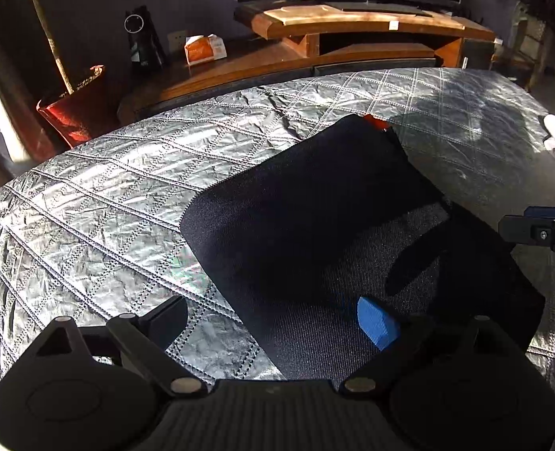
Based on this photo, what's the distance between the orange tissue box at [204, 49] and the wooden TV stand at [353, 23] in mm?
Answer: about 490 mm
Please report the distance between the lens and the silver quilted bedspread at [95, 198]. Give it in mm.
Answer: about 299 mm
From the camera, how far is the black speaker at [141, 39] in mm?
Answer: about 754 mm
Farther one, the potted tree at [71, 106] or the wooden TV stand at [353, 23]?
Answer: the wooden TV stand
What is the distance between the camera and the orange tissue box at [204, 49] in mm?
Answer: about 824 mm
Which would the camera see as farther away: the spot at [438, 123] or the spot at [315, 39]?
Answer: the spot at [315, 39]
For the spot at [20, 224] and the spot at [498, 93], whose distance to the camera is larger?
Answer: the spot at [498, 93]
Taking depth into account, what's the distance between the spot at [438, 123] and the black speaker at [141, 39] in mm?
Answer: about 910 mm
